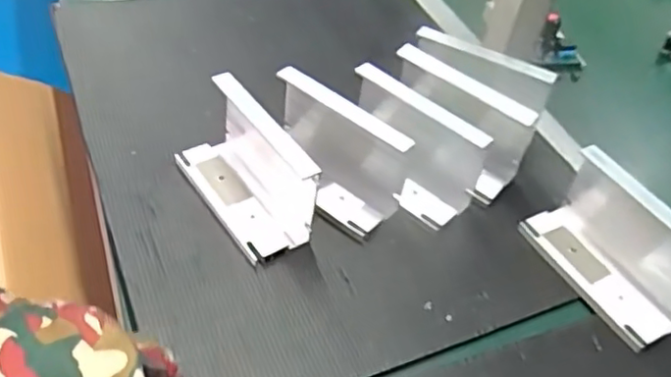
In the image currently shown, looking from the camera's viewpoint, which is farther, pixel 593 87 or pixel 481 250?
pixel 593 87

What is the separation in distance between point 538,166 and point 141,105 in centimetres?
39.7

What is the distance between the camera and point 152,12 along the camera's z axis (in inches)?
27.35

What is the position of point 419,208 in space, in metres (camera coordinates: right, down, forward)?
(0.069, 0.016, 0.522)

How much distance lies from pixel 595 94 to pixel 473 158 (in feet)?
0.872

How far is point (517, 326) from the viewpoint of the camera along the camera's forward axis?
463 mm

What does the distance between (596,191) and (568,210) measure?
34 millimetres

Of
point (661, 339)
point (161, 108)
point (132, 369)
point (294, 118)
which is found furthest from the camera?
point (161, 108)

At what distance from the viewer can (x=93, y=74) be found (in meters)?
0.629

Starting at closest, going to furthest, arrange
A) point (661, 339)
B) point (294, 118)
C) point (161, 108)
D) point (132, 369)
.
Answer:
1. point (132, 369)
2. point (661, 339)
3. point (294, 118)
4. point (161, 108)

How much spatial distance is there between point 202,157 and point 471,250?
9.17 inches

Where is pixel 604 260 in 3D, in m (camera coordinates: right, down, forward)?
(0.213, 0.057, 0.505)

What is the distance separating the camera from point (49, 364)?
0.998 feet

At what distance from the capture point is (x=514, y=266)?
498mm

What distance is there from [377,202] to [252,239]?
11.0 centimetres

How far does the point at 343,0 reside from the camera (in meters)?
0.728

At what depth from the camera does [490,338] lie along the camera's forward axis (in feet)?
1.487

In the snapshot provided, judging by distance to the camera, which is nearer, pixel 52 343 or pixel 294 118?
pixel 52 343

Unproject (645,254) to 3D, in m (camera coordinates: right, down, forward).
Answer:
(0.245, 0.052, 0.505)

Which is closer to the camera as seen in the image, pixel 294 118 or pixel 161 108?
pixel 294 118

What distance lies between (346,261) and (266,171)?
0.404 feet

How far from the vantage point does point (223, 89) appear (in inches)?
19.32

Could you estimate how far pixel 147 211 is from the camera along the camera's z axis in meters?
0.501
